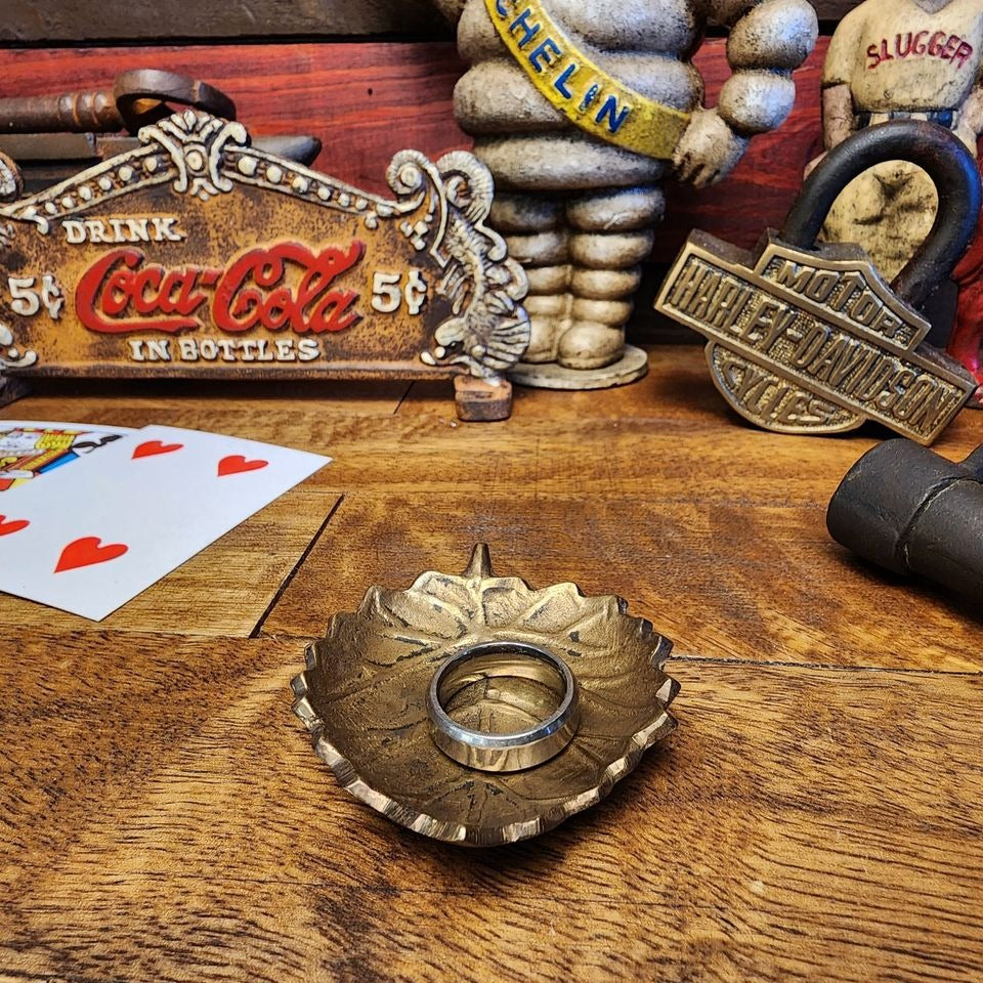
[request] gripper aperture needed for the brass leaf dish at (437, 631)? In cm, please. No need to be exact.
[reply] 6
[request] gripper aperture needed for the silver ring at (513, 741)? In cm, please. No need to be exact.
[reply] 2
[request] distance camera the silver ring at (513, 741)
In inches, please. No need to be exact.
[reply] 7
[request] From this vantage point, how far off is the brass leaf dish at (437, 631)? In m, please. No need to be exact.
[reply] 0.19
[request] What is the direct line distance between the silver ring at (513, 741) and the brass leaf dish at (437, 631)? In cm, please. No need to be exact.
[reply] 3
